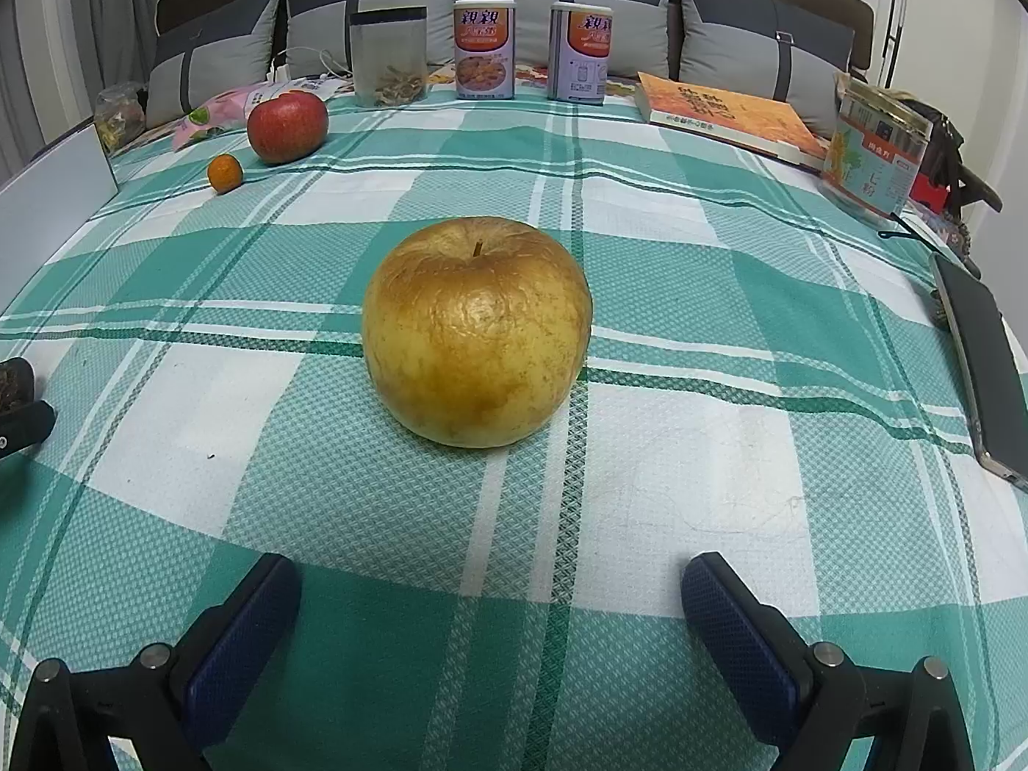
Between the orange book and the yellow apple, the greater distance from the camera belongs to the orange book.
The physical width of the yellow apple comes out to 5.8 cm.
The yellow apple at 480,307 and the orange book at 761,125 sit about 47.5 cm from each other.
